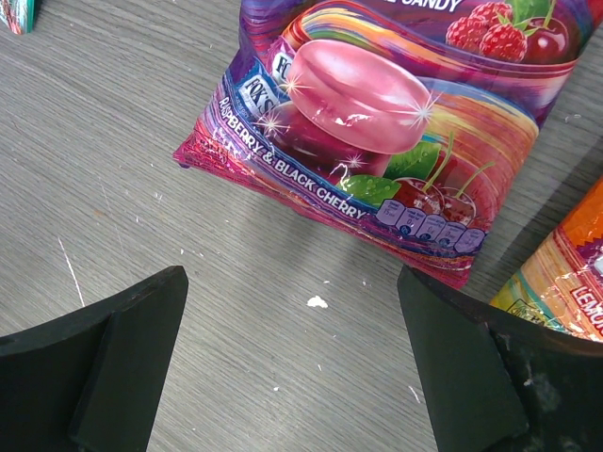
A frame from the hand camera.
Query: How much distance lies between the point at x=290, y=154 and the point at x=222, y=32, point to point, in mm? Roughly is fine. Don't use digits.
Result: Seventy-seven millimetres.
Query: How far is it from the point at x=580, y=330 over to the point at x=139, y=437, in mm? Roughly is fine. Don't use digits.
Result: One hundred fifty millimetres.
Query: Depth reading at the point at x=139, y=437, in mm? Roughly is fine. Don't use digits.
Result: One hundred seven millimetres.
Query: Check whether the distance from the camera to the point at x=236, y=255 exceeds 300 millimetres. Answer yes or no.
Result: No.
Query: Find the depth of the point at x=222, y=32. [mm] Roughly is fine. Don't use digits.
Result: One hundred seventy-one millimetres.
